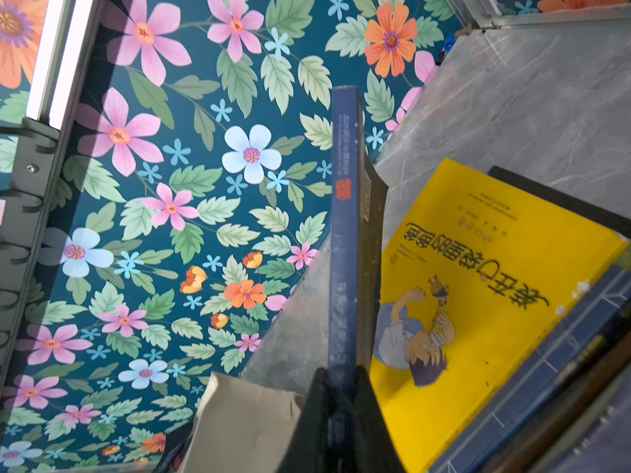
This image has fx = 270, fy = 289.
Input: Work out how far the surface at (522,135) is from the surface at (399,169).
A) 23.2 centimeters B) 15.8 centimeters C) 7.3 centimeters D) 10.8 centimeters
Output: B) 15.8 centimeters
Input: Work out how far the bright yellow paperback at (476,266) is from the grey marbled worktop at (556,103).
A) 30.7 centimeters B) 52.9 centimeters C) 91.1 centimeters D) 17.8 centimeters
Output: D) 17.8 centimeters
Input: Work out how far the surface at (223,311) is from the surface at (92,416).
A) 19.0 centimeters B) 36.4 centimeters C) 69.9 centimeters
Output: B) 36.4 centimeters
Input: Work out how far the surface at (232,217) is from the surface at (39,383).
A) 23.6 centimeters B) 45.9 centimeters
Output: B) 45.9 centimeters
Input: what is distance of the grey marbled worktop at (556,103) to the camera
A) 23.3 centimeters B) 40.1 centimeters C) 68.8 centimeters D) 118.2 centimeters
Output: A) 23.3 centimeters
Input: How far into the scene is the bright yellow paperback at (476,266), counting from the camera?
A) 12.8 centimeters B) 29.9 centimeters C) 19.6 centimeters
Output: C) 19.6 centimeters
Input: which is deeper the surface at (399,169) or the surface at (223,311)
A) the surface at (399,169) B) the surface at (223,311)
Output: B) the surface at (223,311)
